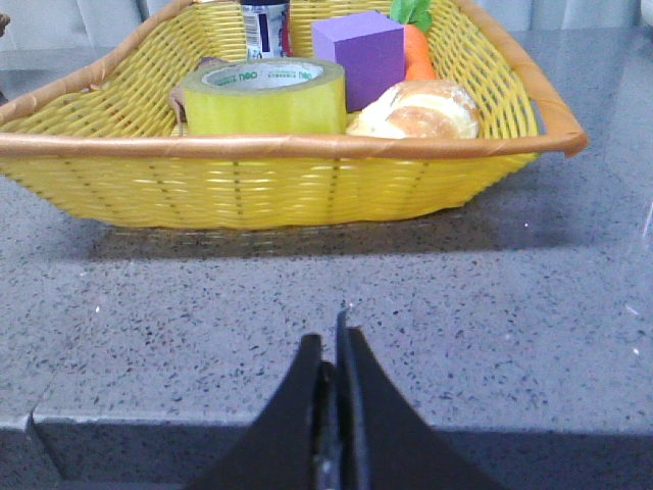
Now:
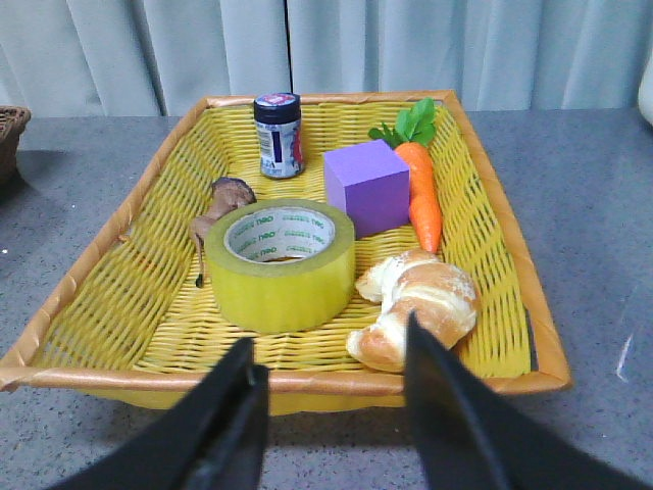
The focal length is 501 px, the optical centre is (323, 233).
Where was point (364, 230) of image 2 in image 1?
[356, 101]
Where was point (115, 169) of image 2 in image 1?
hidden
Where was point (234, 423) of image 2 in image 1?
on the gripper
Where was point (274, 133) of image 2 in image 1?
[261, 16]
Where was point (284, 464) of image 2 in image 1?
[265, 270]
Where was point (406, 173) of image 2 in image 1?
[401, 33]
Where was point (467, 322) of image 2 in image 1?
[468, 131]
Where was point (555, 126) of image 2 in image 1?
[556, 39]
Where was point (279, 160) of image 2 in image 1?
[266, 50]
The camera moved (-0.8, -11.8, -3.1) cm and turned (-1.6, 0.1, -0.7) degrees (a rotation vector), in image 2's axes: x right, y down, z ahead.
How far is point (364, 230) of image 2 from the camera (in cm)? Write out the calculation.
Match in image 1: (356, 101)
Lens distortion: small
With the camera's turn undone = (356, 101) rotated by (1.6, -0.1, 0.7) degrees = (357, 86)
Parallax in y = 86 - 230 = -144 px
Pixels from centre = 86 - 233 = -147 px
Depth = (focal length * move down - pixels from centre * move ahead) / parallax = (501 * (-11.8) - (-147) * (-3.1)) / (-144) = (-5911.8 - 455.7) / (-144) = -6367.5 / (-144) = 44.2 cm
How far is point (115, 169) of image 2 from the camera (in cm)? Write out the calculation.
Match in image 1: hidden, so can't triangulate
Depth by eye: about 60.1 cm
